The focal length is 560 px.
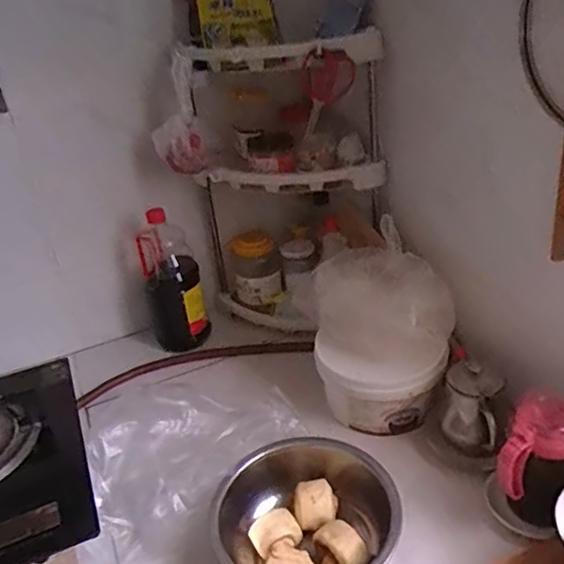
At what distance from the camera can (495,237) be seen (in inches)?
43.75

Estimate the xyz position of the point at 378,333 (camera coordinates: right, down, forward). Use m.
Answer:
(0.136, 0.072, 0.787)

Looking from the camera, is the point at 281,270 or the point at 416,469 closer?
the point at 416,469

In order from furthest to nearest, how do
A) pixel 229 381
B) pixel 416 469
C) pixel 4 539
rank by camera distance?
pixel 229 381 → pixel 416 469 → pixel 4 539

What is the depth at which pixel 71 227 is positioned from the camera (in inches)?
55.26

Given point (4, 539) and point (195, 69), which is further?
point (195, 69)

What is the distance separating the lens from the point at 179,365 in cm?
106.7

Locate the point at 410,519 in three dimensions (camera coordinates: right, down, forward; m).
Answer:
(0.170, 0.314, 0.740)

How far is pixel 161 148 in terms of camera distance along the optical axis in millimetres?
1037

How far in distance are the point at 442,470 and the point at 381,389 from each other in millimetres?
138

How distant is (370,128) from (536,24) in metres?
0.37

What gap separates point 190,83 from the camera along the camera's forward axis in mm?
949

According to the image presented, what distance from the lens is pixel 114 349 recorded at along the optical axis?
1.17 meters

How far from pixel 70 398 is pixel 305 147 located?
0.57m

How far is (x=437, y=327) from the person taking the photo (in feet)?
2.54

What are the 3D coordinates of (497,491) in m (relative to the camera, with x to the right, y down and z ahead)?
(0.280, 0.273, 0.729)

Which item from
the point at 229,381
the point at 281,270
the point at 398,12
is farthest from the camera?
the point at 281,270

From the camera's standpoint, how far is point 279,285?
45.02 inches

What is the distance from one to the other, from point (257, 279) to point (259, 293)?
0.112 ft

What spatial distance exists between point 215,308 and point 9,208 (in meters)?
0.55

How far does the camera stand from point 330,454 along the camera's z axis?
78.2 centimetres

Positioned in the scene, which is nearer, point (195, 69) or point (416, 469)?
point (416, 469)

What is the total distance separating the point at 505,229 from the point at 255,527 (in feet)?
2.44
